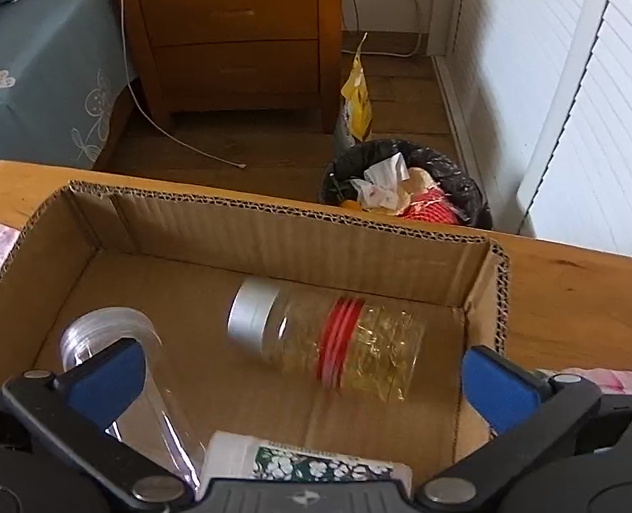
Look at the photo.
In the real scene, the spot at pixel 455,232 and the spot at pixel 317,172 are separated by 0.903 m, point to point.
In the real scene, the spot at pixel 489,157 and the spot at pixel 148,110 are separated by 0.820 m, point to point.
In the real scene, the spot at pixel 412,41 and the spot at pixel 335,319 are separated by 1.339 m, point to point.
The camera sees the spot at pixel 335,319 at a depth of 0.236 m.
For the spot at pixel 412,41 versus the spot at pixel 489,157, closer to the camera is the spot at pixel 489,157.
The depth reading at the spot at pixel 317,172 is 1.120 m.
